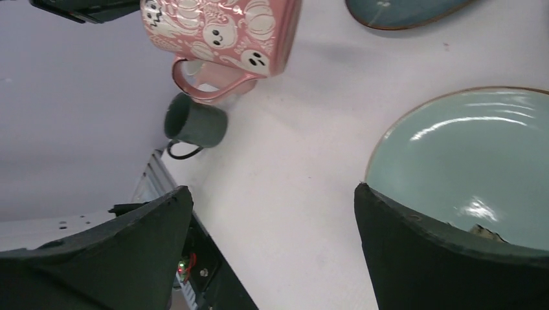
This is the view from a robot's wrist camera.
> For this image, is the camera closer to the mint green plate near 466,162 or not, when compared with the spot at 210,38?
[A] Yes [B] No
B
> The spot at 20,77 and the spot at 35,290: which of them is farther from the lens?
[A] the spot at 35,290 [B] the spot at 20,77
B
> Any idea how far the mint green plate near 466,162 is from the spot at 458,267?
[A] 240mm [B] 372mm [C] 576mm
A
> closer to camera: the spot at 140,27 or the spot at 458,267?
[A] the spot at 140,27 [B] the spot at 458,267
B
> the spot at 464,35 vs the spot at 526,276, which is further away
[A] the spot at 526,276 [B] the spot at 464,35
B
